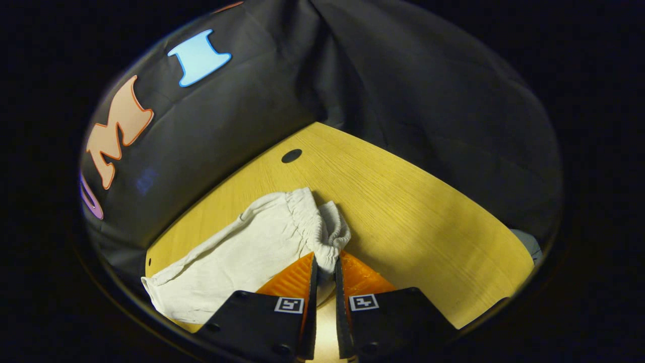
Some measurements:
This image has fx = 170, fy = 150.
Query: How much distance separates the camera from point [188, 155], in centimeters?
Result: 34.7
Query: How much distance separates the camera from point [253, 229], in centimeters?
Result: 22.5
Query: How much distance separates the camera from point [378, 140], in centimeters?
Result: 59.1
